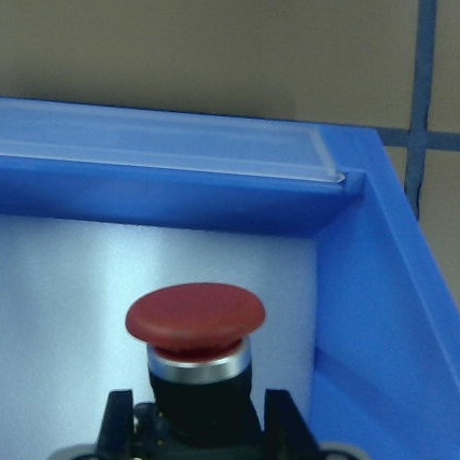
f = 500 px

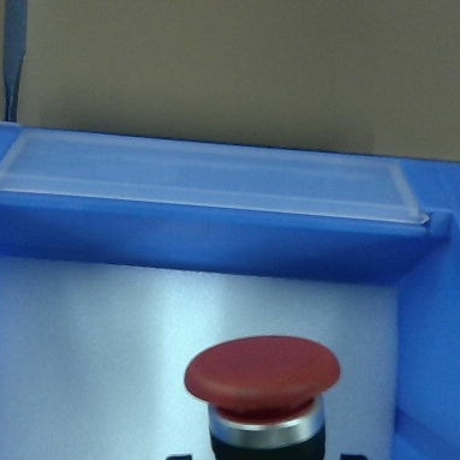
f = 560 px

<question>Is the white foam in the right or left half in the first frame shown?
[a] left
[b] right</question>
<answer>[a] left</answer>
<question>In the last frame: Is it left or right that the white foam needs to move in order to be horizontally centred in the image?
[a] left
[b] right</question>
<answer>[b] right</answer>
